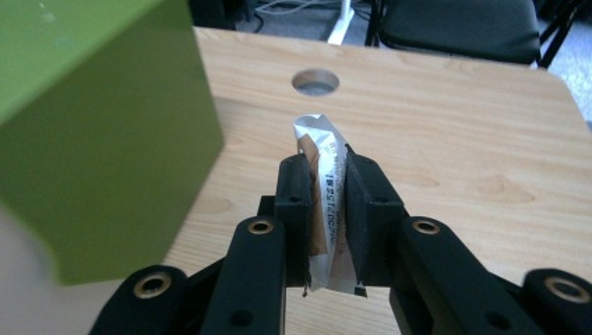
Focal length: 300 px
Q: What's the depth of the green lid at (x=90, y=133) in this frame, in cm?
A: 12.5 cm
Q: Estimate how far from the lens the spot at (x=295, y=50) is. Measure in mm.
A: 364 mm
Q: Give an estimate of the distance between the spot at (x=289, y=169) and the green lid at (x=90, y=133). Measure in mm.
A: 90 mm
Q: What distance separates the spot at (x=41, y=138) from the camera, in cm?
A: 10.5 cm
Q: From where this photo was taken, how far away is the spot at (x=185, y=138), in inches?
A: 7.8 in
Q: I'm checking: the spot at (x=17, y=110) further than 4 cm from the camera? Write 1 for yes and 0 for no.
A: 1
